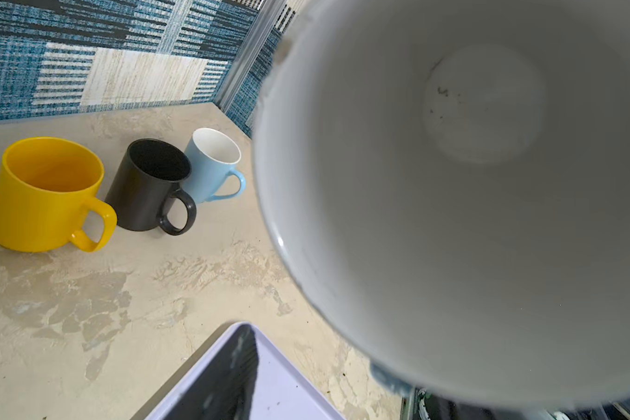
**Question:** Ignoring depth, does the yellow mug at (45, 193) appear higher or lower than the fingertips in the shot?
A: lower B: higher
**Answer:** B

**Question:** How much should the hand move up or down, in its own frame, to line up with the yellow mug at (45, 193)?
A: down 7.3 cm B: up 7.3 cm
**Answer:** A

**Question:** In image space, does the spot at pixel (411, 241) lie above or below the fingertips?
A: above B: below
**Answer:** A

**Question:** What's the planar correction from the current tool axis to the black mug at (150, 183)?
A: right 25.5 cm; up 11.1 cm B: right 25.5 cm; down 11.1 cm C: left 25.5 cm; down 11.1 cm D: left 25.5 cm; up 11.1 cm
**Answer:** C

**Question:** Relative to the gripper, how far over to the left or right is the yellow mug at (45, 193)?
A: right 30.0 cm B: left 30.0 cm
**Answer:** B

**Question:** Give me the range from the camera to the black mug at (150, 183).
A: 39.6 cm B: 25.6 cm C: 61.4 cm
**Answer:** A

